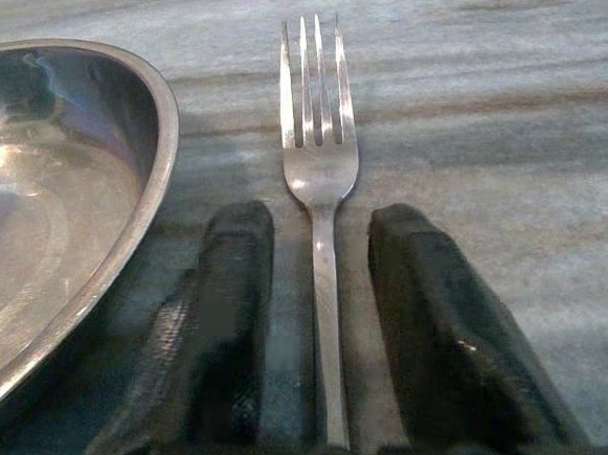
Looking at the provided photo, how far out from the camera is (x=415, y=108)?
13.7 centimetres

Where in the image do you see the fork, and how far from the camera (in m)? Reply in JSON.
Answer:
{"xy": [321, 192], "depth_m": 0.121}

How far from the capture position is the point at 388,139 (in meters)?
0.129

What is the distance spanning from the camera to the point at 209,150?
0.139m

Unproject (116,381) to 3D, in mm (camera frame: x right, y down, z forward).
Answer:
(-39, 32, 89)

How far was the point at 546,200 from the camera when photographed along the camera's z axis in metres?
0.106

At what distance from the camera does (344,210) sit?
119 millimetres

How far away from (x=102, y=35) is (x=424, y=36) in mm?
165

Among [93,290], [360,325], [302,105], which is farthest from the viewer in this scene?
[302,105]

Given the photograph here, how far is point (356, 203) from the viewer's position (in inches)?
4.65

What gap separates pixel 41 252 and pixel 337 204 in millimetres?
85

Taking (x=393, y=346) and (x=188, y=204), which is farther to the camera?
(x=188, y=204)

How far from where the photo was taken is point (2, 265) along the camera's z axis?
0.119m

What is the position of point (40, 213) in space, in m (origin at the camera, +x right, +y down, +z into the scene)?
(-0.081, -0.004, 0.129)

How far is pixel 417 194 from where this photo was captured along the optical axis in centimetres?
11.4

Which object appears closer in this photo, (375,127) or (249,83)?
(375,127)

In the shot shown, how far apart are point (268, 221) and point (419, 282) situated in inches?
1.49

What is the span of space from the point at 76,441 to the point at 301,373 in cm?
4.4
